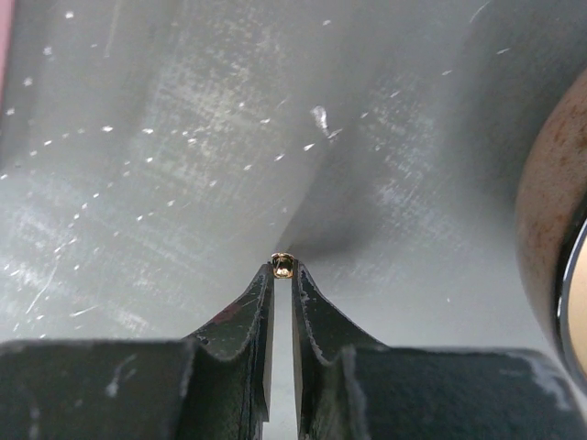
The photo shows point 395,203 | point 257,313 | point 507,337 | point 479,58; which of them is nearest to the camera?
point 257,313

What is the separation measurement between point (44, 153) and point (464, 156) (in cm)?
16.3

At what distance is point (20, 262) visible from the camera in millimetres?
169

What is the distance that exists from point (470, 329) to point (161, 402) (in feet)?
0.56

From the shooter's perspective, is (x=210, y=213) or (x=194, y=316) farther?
(x=194, y=316)

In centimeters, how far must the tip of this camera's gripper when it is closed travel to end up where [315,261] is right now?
1.6

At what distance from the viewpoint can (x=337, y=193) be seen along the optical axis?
14.1 cm

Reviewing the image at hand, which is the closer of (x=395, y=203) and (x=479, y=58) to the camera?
(x=479, y=58)

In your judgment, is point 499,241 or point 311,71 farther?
point 499,241

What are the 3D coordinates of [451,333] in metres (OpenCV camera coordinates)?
(0.075, 0.052, 0.169)

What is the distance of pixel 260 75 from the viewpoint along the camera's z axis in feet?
0.41

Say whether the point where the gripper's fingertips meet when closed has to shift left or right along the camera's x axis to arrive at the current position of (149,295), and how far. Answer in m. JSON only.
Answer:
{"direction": "left", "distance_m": 0.066}

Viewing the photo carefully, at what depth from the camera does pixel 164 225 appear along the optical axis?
6.05 inches

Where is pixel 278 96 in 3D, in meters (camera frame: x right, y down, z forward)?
(-0.005, -0.044, 0.126)

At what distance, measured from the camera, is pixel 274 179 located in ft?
0.46

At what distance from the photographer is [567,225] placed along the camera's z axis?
0.238ft

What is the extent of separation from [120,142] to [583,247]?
14.7 cm

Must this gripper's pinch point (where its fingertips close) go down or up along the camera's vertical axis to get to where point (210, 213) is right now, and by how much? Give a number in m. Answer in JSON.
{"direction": "up", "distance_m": 0.024}

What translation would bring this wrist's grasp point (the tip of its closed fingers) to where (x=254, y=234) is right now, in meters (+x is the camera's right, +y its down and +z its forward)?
(-0.013, -0.015, 0.003)

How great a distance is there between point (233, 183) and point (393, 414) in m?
0.12

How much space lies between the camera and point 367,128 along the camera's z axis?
129mm

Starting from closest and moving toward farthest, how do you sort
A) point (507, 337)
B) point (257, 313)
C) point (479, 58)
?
point (257, 313), point (479, 58), point (507, 337)

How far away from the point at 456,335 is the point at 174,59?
0.553 ft

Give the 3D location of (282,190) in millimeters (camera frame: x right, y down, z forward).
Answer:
(-4, -13, 142)

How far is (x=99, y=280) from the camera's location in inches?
6.72

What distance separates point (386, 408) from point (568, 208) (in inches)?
2.63

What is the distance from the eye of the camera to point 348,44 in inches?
4.61
